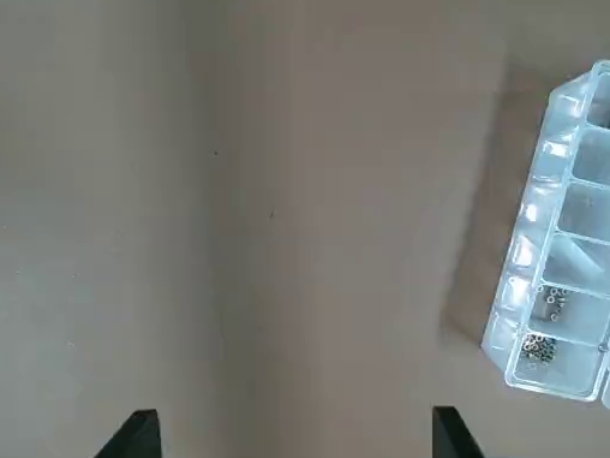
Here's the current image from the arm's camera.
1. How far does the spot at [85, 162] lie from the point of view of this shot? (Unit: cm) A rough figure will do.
The spot at [85, 162] sits about 58cm away.
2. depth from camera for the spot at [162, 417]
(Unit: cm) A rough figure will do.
61cm from the camera.
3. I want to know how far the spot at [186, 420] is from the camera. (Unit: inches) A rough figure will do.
It's 24in away.
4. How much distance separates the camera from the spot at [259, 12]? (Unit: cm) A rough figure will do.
56cm.
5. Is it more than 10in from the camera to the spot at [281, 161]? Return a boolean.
True
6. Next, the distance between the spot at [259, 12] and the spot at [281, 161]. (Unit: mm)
Looks like 175mm.
